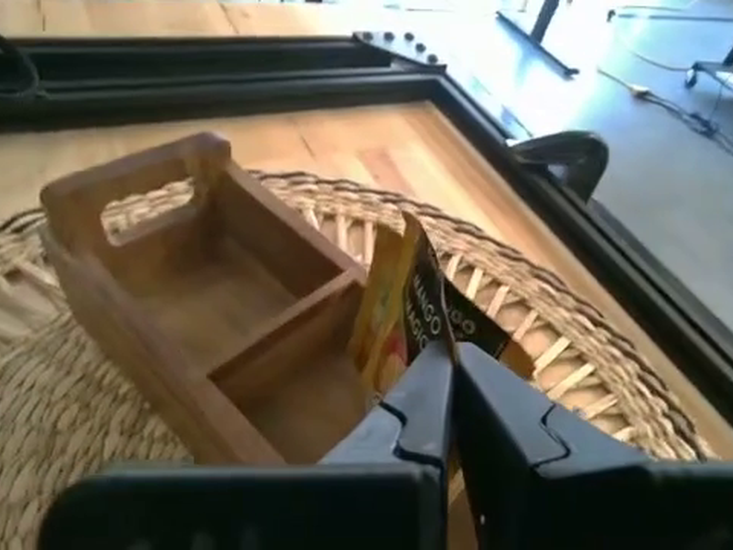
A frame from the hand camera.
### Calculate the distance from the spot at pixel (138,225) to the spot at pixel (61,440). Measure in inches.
About 3in.

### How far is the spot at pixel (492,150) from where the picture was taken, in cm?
About 35cm.

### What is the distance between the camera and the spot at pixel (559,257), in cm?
About 29cm.

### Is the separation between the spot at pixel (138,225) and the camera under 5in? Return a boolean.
False

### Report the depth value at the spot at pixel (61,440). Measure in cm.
About 18cm.

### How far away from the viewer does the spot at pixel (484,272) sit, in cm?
About 27cm.

